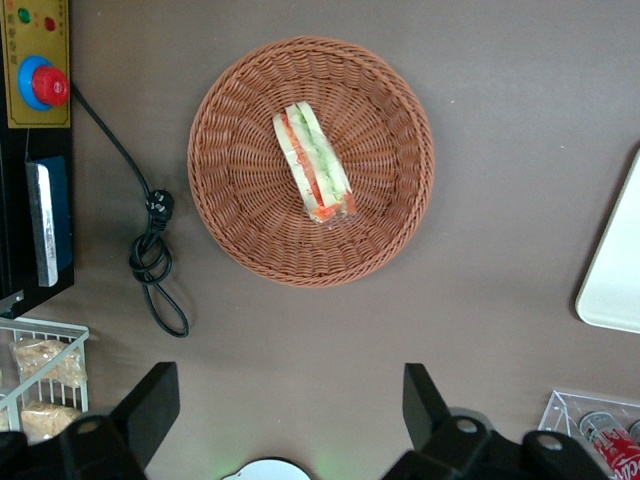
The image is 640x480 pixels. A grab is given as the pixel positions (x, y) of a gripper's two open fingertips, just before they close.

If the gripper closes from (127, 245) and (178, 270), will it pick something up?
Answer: Yes

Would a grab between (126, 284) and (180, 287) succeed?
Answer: No

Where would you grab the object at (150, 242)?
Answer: [[130, 230], [172, 237]]

